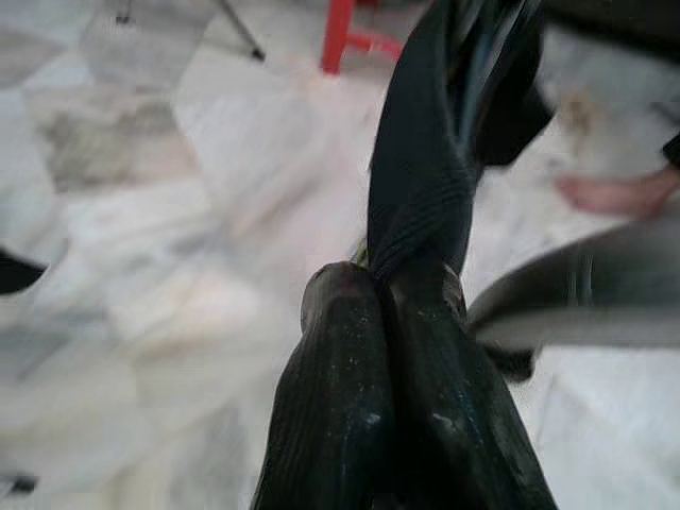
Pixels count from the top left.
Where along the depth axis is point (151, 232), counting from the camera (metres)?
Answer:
0.915
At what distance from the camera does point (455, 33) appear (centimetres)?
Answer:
11.7
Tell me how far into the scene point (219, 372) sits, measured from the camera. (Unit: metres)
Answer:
0.815
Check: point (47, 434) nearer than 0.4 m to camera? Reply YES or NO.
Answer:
NO
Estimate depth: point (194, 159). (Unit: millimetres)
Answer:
999
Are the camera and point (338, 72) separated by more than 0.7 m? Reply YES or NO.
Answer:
YES
